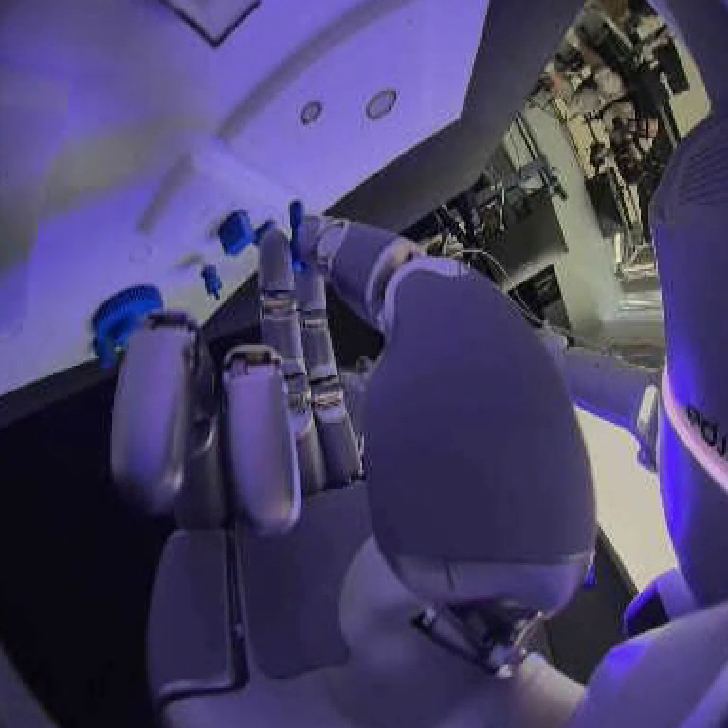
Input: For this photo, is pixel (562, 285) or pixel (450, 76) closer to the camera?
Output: pixel (450, 76)
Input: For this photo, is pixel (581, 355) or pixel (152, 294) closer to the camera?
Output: pixel (152, 294)
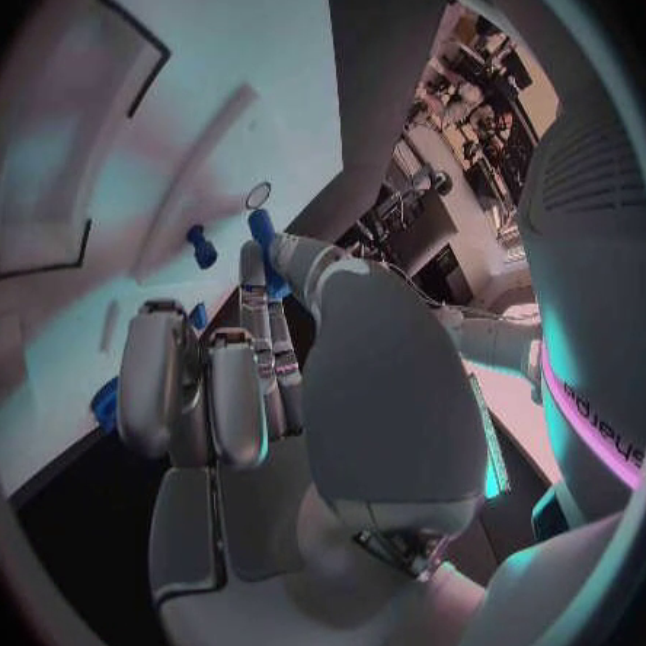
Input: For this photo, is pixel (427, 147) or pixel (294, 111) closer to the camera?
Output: pixel (294, 111)
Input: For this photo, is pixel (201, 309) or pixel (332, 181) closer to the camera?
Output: pixel (201, 309)
